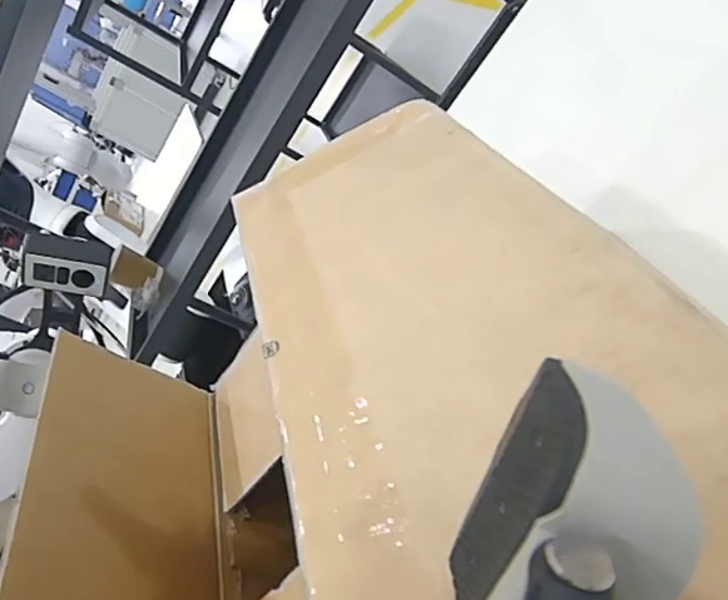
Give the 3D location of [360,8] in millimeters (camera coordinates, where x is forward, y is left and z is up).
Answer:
(725, 4, 332)

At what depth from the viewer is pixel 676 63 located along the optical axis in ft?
1.464

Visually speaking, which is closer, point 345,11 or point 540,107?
point 540,107

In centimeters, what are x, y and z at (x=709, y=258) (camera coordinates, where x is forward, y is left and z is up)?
(36.3, -18.6, 1.9)

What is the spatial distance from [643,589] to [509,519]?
0.018 meters

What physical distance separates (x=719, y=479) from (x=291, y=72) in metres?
0.740

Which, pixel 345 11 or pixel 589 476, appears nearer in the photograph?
pixel 589 476

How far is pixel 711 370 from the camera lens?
16.7cm

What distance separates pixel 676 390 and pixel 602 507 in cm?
9.9

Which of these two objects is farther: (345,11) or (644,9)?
(345,11)

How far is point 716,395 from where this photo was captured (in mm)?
162

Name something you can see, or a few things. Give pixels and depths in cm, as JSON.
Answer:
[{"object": "box", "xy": [460, 328], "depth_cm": 21.5}]

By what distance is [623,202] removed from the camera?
16.93 inches

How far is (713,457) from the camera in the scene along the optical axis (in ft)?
0.503

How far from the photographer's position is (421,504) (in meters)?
0.178

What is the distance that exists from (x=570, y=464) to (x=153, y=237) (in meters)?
1.005

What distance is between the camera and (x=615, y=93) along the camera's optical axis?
1.577ft

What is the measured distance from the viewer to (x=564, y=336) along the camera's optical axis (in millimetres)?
190
